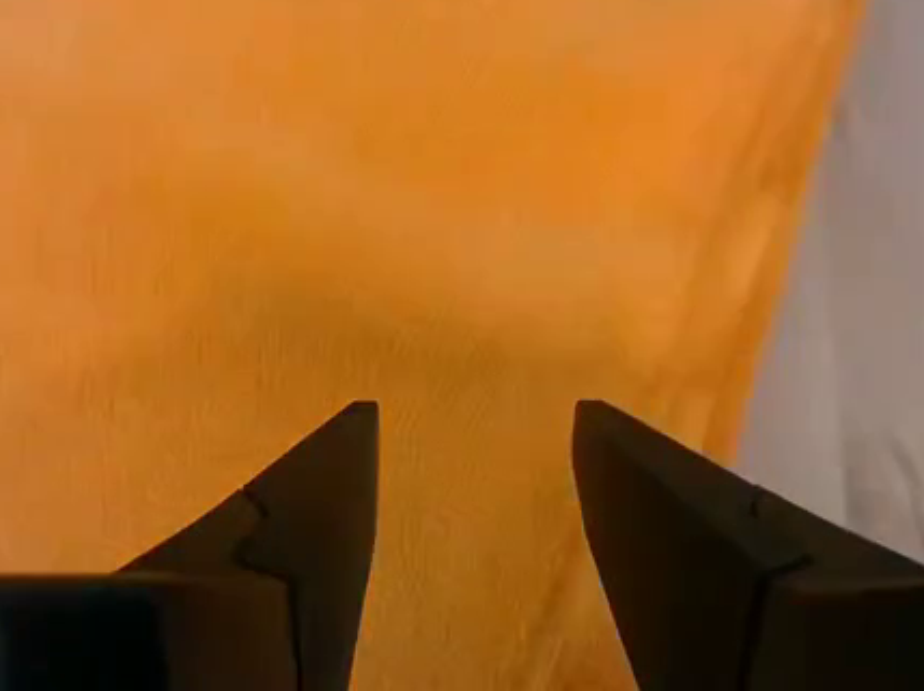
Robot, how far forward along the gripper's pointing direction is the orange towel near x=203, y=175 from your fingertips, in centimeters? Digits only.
4.6
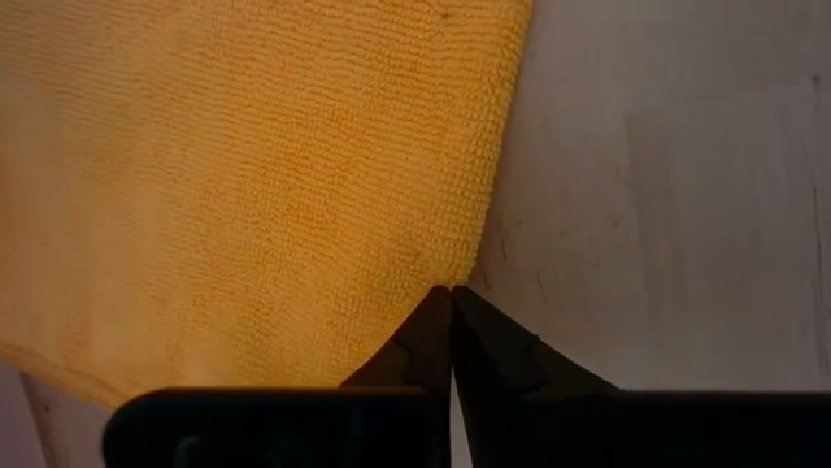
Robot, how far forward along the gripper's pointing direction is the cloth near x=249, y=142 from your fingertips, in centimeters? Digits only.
3.3
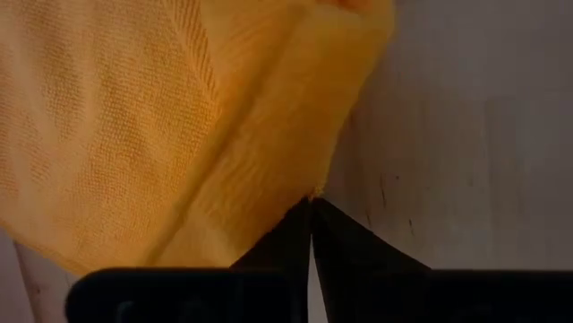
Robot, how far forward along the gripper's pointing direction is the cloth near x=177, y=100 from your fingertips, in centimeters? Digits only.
2.3
